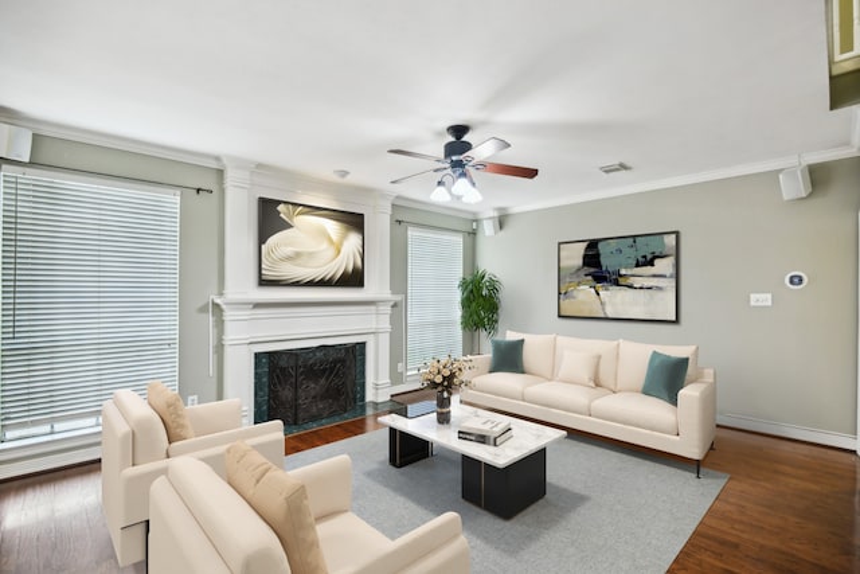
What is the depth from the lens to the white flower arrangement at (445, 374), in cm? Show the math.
Edge pixels: (420, 369), (469, 369)
Actual size across the line of sight ≈ 37.5 cm
Apparent size = 469 − 420 = 49 px
Focal length ≈ 410 px
Depth = focal length × actual size / apparent size = 410 × 37.5 / 49 = 313.8 cm
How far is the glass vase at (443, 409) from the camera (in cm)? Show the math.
Edge pixels: (443, 390), (443, 424)
Actual size across the line of sight ≈ 26.8 cm
Apparent size = 424 − 390 = 34 px
Depth = focal length × actual size / apparent size = 410 × 26.8 / 34 = 323.2 cm
